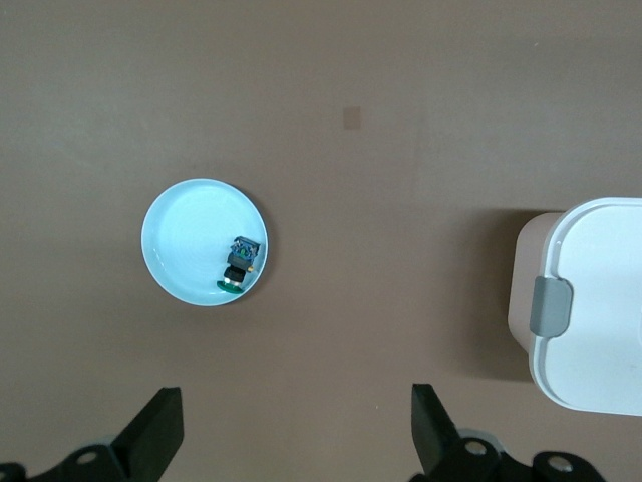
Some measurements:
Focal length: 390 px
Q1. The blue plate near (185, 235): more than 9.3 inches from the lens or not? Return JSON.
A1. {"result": true}

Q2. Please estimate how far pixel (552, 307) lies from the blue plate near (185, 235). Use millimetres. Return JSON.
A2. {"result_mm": 483}

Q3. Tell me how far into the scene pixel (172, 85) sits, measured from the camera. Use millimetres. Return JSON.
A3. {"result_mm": 550}

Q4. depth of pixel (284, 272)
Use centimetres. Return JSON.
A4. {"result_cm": 57.7}

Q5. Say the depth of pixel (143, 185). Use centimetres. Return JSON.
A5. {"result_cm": 57.1}

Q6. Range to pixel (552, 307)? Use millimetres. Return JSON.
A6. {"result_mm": 408}

